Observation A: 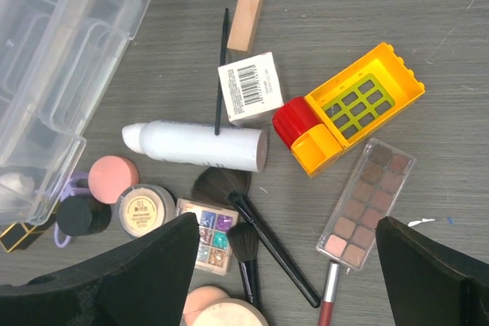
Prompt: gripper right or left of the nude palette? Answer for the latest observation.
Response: Left

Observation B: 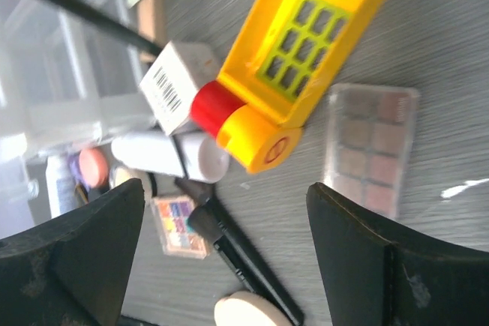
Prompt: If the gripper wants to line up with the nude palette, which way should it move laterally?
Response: Right

